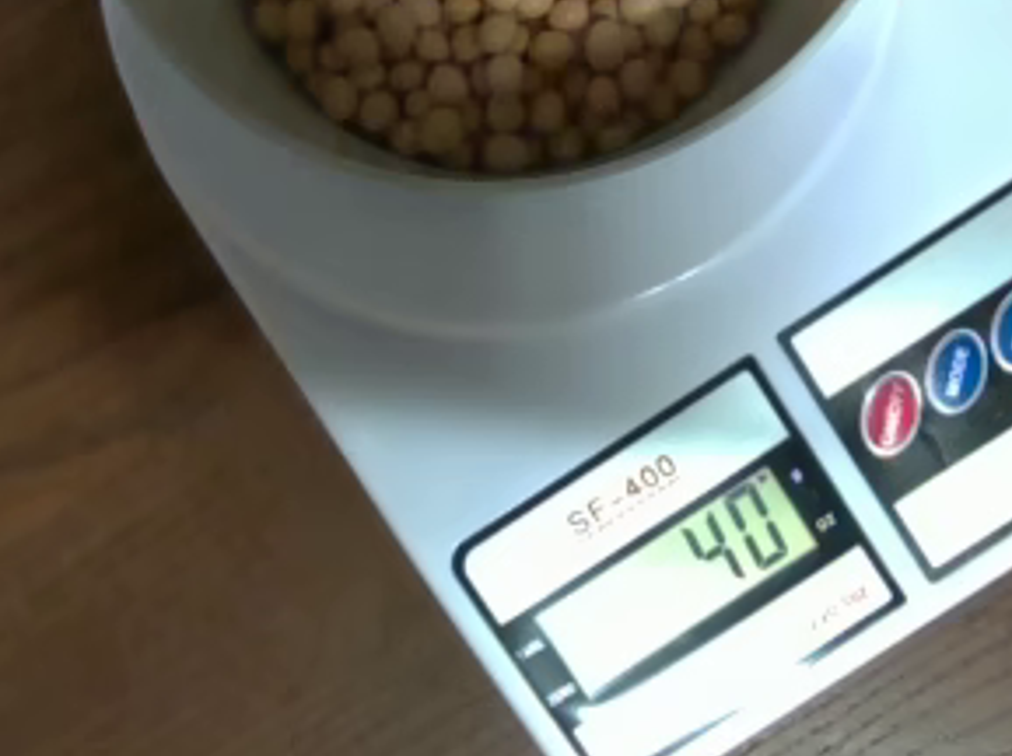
Q1. Does the left half of the photo contain more or less of the display than the right half?
A1. Less.

Q2. Bucketing x into two bins where bin 0 is the right half, which does the display fall in, column 0 or column 1?
A2. Column 0.

